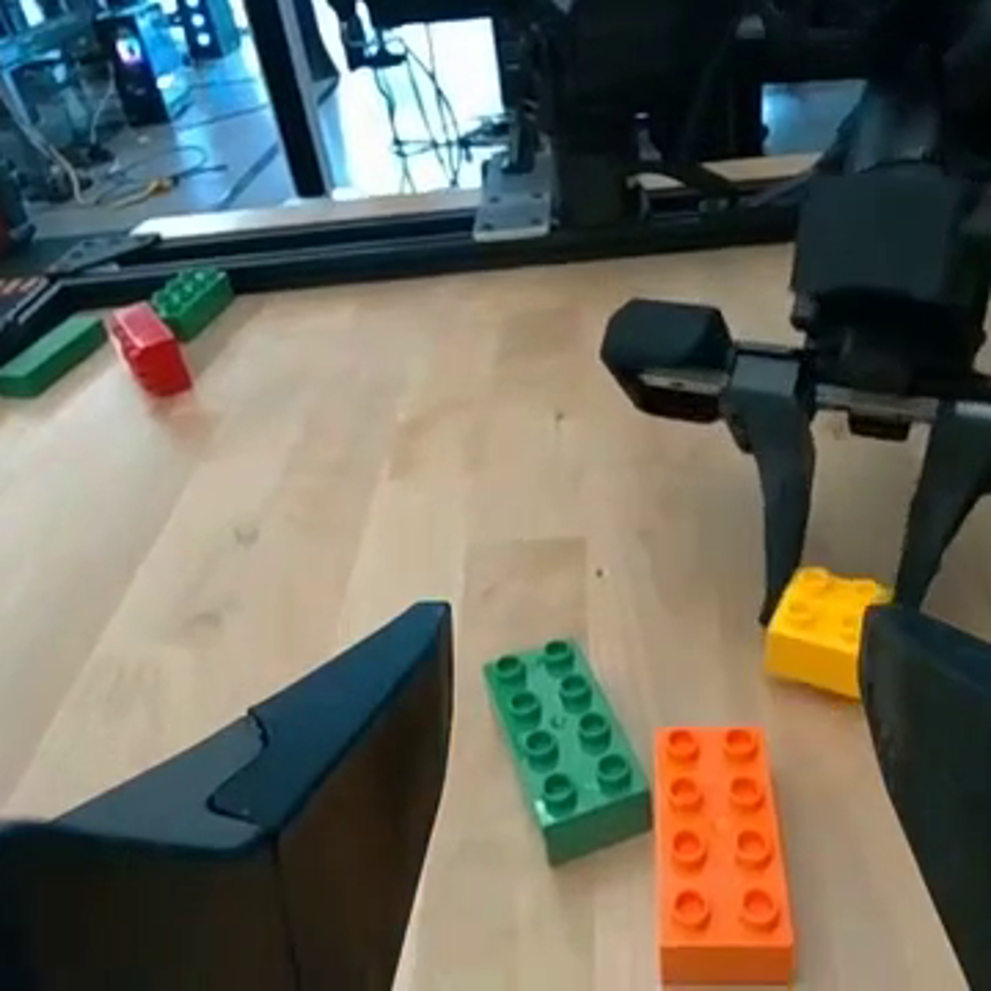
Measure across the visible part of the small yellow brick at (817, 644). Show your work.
Actual size ≈ 3.5 cm
Edge pixels: (806, 682), (838, 580)
Size in the image = √((838 - 806)² + (682 - 580)²) = 107 px
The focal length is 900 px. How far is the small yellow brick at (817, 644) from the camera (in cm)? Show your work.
Distance from the camera = focal length × actual size / size in the image = 900 × 3.5 / 107 = 29.4 cm
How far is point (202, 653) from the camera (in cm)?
32.7
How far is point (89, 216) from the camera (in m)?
3.460
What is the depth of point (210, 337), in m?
0.549
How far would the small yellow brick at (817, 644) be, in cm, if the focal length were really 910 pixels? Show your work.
Distance from the camera = focal length × actual size / size in the image = 910 × 3.5 / 107 = 29.8 cm
